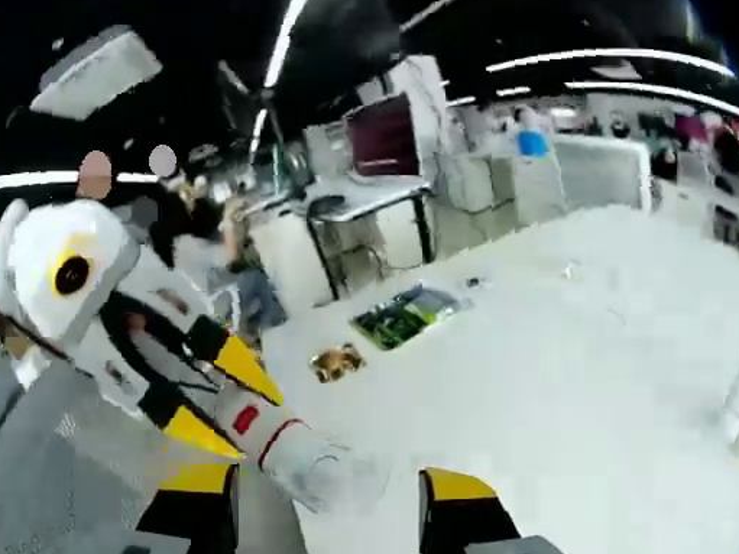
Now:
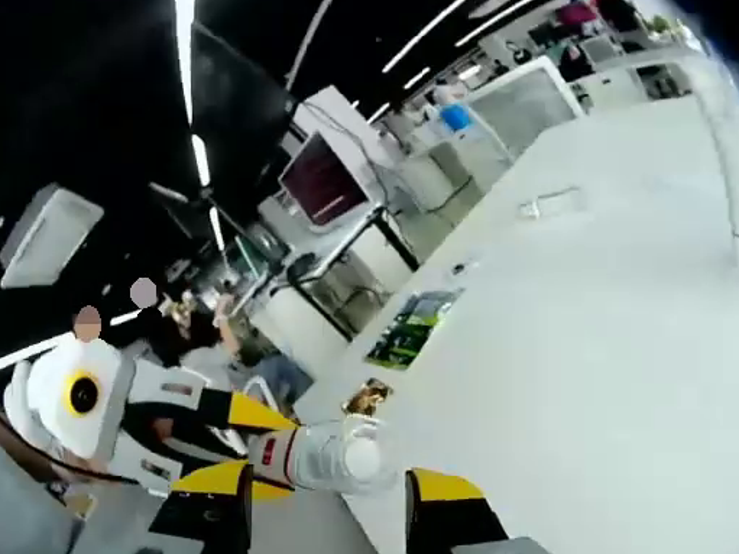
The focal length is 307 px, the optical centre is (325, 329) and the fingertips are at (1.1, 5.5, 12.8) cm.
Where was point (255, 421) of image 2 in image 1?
[241, 375]
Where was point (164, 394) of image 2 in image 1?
[157, 299]
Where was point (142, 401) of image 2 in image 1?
[129, 296]
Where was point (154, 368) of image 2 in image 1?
[156, 263]
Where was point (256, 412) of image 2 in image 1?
[244, 365]
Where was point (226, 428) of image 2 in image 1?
[204, 360]
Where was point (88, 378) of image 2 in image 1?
[84, 258]
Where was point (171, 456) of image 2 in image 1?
[139, 369]
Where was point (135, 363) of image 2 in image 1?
[139, 252]
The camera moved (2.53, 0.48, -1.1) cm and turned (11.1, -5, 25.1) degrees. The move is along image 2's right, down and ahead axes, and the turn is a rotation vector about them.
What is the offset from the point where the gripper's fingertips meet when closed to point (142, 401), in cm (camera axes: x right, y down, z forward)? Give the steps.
In image 1: (129, 296)
Lens distortion: noticeable, but triangulation still works here
With the camera's turn undone = (129, 296) rotated by (-11.1, 5, -25.1) degrees = (177, 432)
Parallax in x = 177 - 142 = 35 px
Pixels from centre = 177 - 325 = -148 px
Depth = (focal length * move right - pixels from centre * move ahead) / parallax = (307 * 2.53 - (-148) * (-1.1)) / 35 = (776.71 - 162.8) / 35 = 613.91 / 35 = 17.5 cm
Right of the camera: about -12.3 cm
Down from the camera: about 4.8 cm
Offset = (right, down, depth) - fingertips = (-12.3, 4.8, 17.5) - (1.1, 5.5, 12.8) = (-13.4, -0.7, 4.7) cm
Would closing now pinch that exact spot? no
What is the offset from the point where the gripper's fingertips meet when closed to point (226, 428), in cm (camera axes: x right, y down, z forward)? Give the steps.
In image 1: (204, 360)
Lens distortion: small
With the camera's turn undone = (204, 360) rotated by (-11.1, 5, -25.1) degrees = (266, 463)
Parallax in x = 266 - 226 = 40 px
Pixels from centre = 266 - 325 = -59 px
Depth = (focal length * move right - pixels from centre * move ahead) / parallax = (307 * 2.53 - (-59) * (-1.1)) / 40 = (776.71 - 64.9) / 40 = 711.81 / 40 = 17.8 cm
Right of the camera: about -6.2 cm
Down from the camera: about 6.2 cm
Offset = (right, down, depth) - fingertips = (-6.2, 6.2, 17.8) - (1.1, 5.5, 12.8) = (-7.3, 0.7, 5.0) cm
Would closing now pinch that exact spot? no
